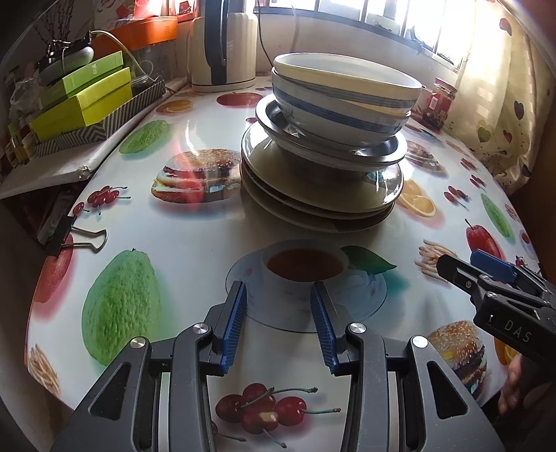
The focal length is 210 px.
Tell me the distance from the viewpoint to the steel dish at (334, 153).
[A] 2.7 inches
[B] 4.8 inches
[B]
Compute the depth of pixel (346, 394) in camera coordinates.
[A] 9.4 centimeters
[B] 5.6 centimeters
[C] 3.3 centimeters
[A]
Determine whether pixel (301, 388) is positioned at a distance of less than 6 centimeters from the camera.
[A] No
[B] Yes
[A]
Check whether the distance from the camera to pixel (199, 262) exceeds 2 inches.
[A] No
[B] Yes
[B]
